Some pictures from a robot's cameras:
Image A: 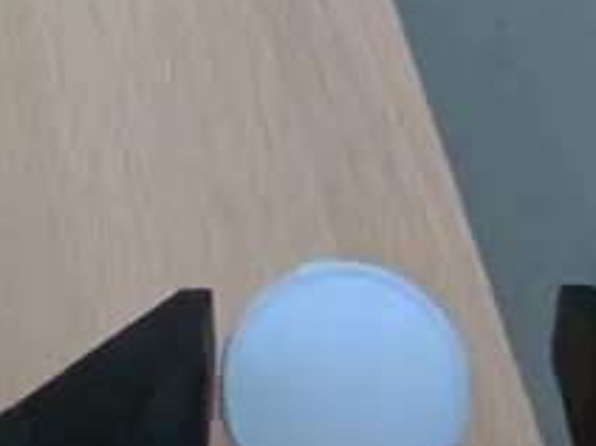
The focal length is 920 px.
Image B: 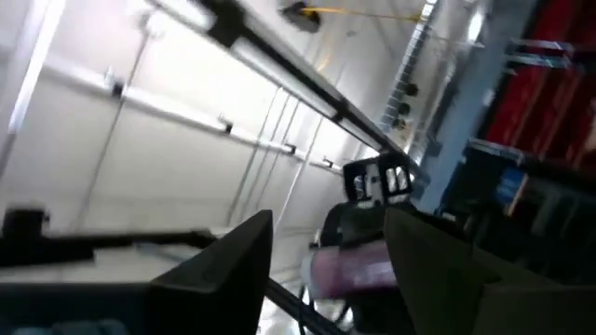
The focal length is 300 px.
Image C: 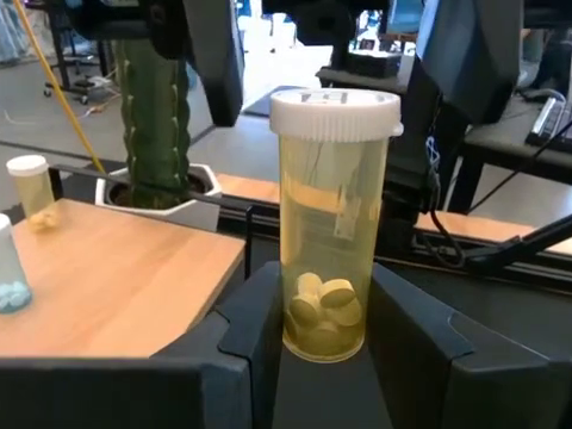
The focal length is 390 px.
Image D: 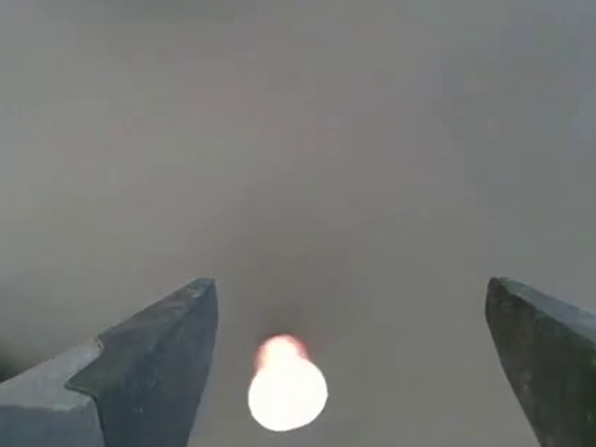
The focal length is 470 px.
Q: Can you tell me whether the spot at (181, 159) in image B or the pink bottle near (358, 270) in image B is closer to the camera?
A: the pink bottle near (358, 270) in image B
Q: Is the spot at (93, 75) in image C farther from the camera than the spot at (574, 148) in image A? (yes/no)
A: yes
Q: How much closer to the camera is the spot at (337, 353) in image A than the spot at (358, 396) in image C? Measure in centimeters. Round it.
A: 27 centimeters
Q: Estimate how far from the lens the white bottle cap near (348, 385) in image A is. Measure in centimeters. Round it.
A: ~10 centimeters
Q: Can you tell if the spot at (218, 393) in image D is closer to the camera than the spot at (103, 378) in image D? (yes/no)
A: no
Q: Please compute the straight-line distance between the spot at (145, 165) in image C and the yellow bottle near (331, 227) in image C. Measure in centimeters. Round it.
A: ~35 centimeters
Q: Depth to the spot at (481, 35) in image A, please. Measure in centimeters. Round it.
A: ~131 centimeters
